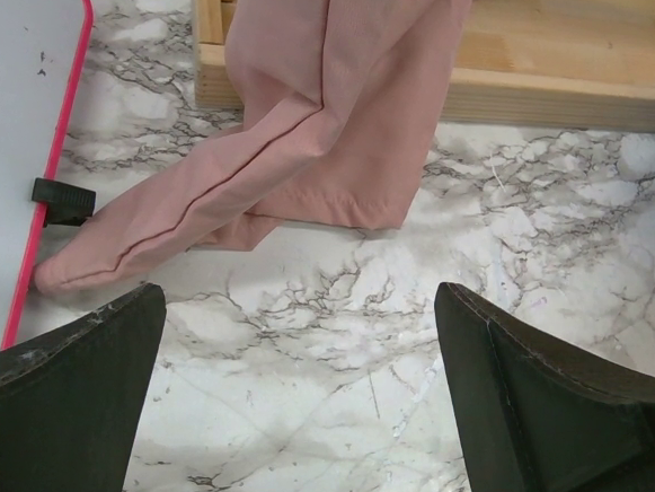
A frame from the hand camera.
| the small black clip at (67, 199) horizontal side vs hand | left |
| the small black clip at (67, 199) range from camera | 0.265 meters |
